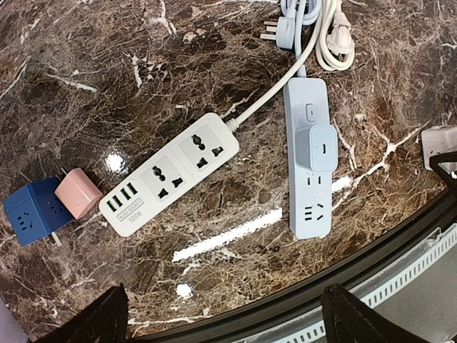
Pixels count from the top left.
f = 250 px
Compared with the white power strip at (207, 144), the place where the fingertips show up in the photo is lower.
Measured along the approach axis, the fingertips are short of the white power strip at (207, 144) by 16.1 centimetres.
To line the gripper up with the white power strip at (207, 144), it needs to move 1.8 centimetres left.
